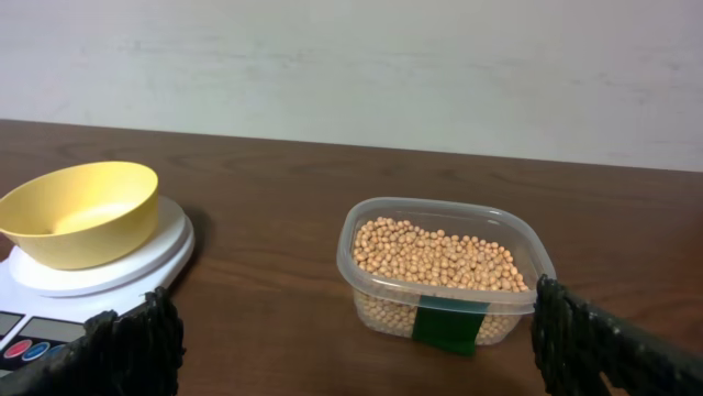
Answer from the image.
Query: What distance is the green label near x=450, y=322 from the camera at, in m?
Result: roughly 0.257 m
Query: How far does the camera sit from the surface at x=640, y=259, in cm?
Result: roughly 38.3 cm
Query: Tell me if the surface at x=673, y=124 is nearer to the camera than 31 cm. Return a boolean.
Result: false
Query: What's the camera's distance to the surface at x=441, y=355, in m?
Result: roughly 0.275 m
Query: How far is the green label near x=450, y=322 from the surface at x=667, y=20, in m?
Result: roughly 0.539 m
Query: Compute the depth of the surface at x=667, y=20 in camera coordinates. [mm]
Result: roughly 483 mm
